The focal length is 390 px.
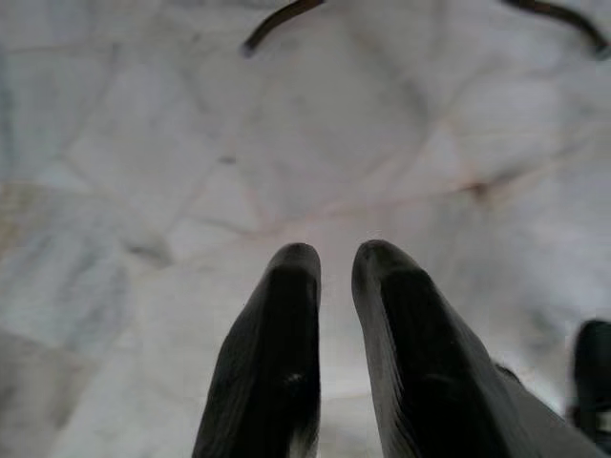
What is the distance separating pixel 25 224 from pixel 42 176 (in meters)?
0.114

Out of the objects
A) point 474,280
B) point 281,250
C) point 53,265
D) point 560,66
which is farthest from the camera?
point 53,265

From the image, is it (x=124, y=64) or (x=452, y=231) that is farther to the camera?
(x=124, y=64)

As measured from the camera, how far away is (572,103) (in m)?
0.743

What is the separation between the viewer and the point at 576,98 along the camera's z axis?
2.446ft

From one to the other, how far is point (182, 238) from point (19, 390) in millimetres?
496

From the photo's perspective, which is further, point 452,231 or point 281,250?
point 452,231

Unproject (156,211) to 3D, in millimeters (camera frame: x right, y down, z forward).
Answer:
(-323, -40, 816)

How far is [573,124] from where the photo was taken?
72.9 centimetres

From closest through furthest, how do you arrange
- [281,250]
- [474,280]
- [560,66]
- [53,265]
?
[281,250], [474,280], [560,66], [53,265]

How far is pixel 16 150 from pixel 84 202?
0.765 feet

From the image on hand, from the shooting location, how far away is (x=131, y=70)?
33.92 inches

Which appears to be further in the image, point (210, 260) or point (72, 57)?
point (72, 57)

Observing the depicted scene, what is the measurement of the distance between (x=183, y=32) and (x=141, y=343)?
2.212 feet

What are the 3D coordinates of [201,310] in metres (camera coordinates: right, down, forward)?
(-0.215, 0.161, 0.777)

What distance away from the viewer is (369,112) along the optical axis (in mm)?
793

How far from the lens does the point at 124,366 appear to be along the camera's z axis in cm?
79.7

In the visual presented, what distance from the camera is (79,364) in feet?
2.678

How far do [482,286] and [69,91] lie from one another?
96.9 centimetres

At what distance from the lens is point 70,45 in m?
0.901

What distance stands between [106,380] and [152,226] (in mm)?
333

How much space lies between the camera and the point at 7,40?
94.1cm

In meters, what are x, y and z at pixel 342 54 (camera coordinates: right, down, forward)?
(0.069, -0.370, 0.815)
